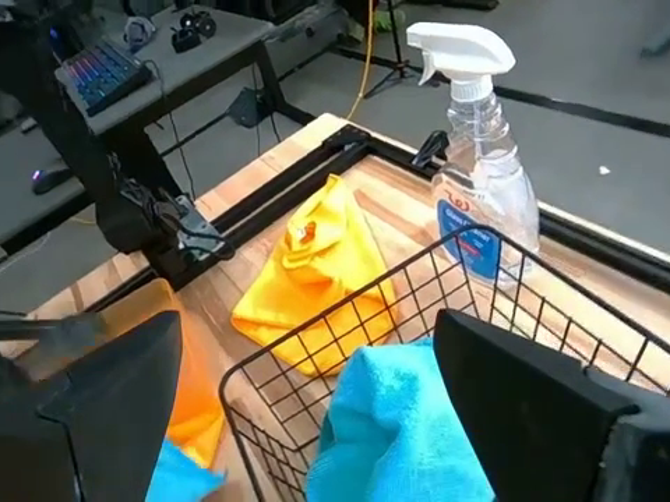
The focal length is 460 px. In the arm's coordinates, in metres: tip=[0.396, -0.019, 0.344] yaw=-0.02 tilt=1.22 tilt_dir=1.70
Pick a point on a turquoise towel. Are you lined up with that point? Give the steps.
Turquoise towel: pixel (183, 481)
Spot straight below the gripper: below the picture
Gap right in the picture ≈ -0.224 m
Gap up in the picture ≈ 0.103 m
Picture right, in the arm's axes = (cos(yaw), sin(yaw)) = (cos(-0.02), sin(-0.02)) = (1.000, -0.020)
Picture up, in the arm's axes = (-sin(yaw), cos(yaw)) = (0.020, 1.000)
Move = gap right * picture right + gap up * picture up = -0.224 * (1.000, -0.020) + 0.103 * (0.020, 1.000) = (-0.222, 0.107) m
Target = tip + move = (0.396, -0.019) + (-0.222, 0.107) = (0.174, 0.088) m
Distance to move = sqrt((-0.222)^2 + 0.107^2) = 0.246 m
Lined up (within 0.02 m)? 0.246 >= 0.02, so no
